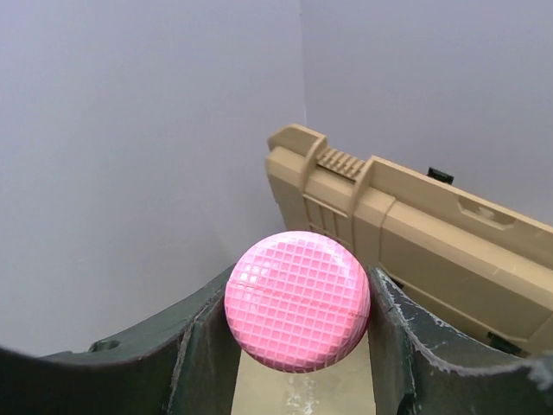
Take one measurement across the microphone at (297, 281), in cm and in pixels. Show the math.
Actual size ≈ 3.9 cm
Opposite edges: (297, 231), (297, 372)
Apparent size = 372 − 231 = 141 px
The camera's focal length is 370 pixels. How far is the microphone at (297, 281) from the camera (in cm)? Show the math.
Distance from the camera = focal length × actual size / apparent size = 370 × 3.9 / 141 = 10.2 cm
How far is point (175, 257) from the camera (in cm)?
54.0
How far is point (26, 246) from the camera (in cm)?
34.5
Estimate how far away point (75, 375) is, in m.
0.043
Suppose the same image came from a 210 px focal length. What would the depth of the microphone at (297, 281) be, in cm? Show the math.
Distance from the camera = focal length × actual size / apparent size = 210 × 3.9 / 141 = 5.8 cm
